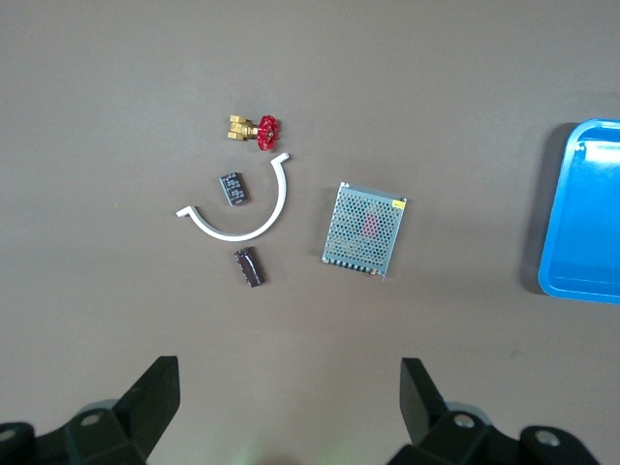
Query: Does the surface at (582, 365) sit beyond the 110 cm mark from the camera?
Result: Nope.
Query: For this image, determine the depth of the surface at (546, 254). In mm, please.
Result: The camera is separated from the surface at (546, 254) by 556 mm.
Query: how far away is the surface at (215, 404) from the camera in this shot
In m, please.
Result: Along the camera's viewing axis, the surface at (215, 404) is 0.672 m out.
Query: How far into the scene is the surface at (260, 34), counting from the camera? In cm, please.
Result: Looking through the camera, the surface at (260, 34) is about 55.5 cm away.
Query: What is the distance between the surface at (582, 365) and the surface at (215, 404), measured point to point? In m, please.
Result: The distance separating the surface at (582, 365) and the surface at (215, 404) is roughly 0.631 m.
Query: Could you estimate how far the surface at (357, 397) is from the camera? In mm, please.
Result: From the lens, the surface at (357, 397) is about 652 mm away.
